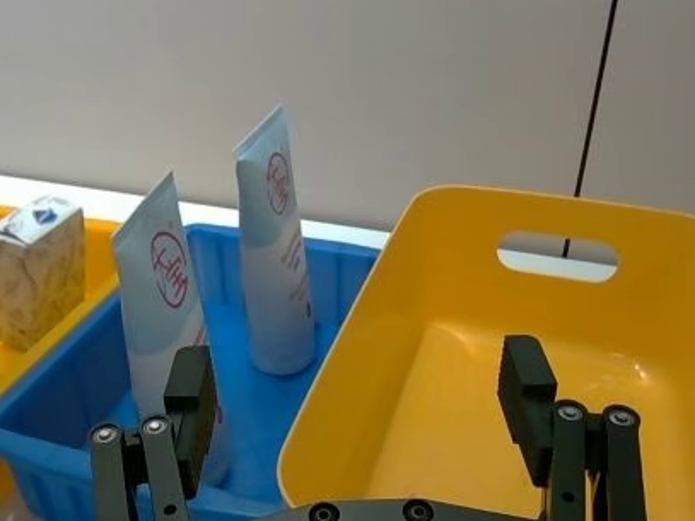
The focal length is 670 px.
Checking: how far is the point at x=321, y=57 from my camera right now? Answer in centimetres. 59.6
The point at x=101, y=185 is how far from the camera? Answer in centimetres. 73.3
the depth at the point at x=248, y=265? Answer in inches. 15.8
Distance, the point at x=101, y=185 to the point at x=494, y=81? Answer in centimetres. 43.1
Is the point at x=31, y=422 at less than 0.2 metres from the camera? no
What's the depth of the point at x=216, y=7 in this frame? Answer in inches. 23.7
